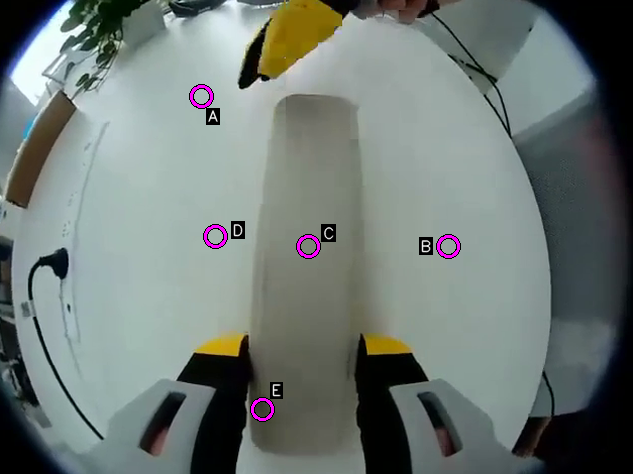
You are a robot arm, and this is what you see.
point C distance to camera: 10.0 cm.
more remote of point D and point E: Point D.
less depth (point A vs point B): Point B.
